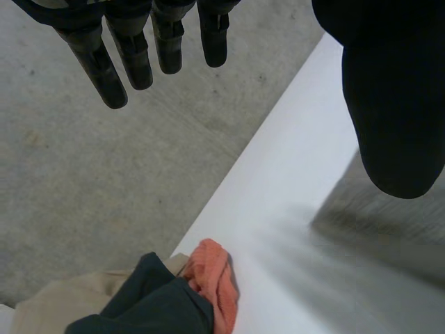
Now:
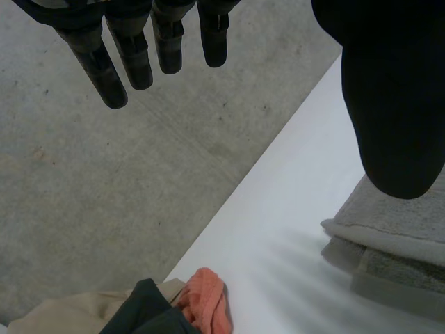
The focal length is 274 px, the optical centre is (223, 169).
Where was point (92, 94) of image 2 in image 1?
[80, 72]
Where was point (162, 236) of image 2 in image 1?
[164, 215]
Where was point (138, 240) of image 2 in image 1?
[139, 219]
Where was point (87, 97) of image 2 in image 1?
[75, 76]
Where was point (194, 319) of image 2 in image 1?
[200, 289]
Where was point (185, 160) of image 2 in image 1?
[181, 136]
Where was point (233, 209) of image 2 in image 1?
[233, 182]
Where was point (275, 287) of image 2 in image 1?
[279, 251]
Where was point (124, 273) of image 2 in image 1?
[128, 252]
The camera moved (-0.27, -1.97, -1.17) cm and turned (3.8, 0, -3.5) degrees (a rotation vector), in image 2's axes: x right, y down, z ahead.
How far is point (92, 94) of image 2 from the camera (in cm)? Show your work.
In image 1: (80, 72)
Lens distortion: small
Corrected for the turn = (80, 72) rotated by (-3.8, 0, 3.5) degrees = (89, 84)
Parallax in y = 84 - 94 = -10 px
Pixels from centre = 84 - 169 = -85 px
Depth = (focal length × move down - pixels from centre × move ahead) / parallax = (274 × (-1.97) - (-85) × (-1.17)) / (-10) = (-539.78 - 99.45) / (-10) = -639.23 / (-10) = 63.9 cm
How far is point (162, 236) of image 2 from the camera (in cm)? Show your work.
In image 1: (164, 215)
Lens distortion: small
Corrected for the turn = (164, 215) rotated by (-3.8, 0, 3.5) degrees = (160, 230)
Parallax in y = 230 - 236 = -6 px, too small to triangulate
Estimated depth ≈ 68.4 cm
